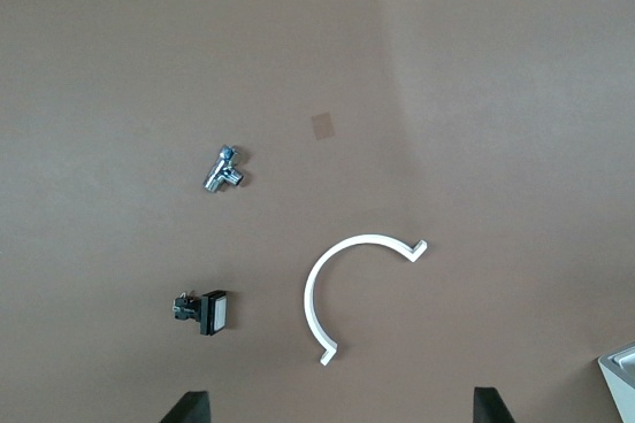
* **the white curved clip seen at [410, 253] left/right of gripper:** right
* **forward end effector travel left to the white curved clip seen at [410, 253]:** 382 mm
